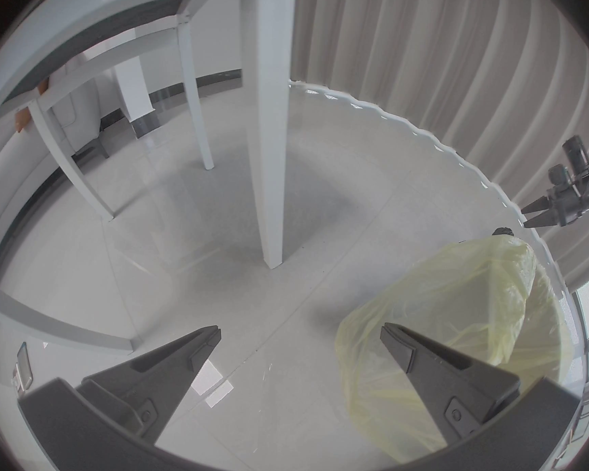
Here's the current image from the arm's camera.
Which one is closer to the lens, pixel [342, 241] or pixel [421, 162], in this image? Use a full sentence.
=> Of pixel [342, 241] and pixel [421, 162], the lower depth value goes to pixel [342, 241].
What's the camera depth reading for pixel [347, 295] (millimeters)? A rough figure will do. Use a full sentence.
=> Pixel [347, 295] appears at a camera distance of 318 millimetres.
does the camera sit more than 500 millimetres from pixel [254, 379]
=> nope
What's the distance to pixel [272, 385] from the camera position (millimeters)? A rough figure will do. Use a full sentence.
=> The distance from the camera to pixel [272, 385] is 223 millimetres.
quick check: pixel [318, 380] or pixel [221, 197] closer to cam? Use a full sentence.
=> For pixel [318, 380] versus pixel [221, 197], closer to the camera is pixel [318, 380].
